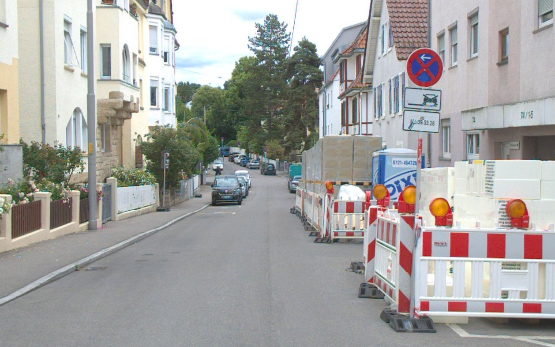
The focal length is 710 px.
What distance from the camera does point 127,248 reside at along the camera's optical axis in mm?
17568

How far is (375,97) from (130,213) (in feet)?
54.2

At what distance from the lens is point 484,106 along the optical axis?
19607 millimetres

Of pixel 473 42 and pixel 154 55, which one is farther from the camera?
pixel 154 55

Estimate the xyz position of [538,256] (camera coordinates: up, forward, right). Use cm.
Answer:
(-84, 763, 279)

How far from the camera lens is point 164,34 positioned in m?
49.7

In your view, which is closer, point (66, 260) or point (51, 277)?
point (51, 277)

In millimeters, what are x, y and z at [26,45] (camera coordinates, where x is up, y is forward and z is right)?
(4289, 25085, -8865)

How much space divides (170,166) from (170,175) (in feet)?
3.61

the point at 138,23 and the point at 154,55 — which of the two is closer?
the point at 138,23

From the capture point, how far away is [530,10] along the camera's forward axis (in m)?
16.2

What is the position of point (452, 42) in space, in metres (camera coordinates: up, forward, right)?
(4.07, 23.29, 5.70)

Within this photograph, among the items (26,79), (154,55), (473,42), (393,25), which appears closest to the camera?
(473,42)

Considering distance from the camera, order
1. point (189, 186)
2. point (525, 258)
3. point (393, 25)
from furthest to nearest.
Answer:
point (189, 186) > point (393, 25) > point (525, 258)

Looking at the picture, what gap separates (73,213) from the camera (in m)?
20.1

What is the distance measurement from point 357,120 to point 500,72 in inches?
1164

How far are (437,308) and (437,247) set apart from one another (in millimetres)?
622

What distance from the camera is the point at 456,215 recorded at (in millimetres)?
8770

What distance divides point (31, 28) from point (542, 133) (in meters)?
17.7

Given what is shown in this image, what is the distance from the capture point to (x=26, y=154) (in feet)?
72.4

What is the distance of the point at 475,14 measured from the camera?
2045cm

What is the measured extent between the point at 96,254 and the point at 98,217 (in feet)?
26.4

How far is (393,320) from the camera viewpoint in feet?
25.9
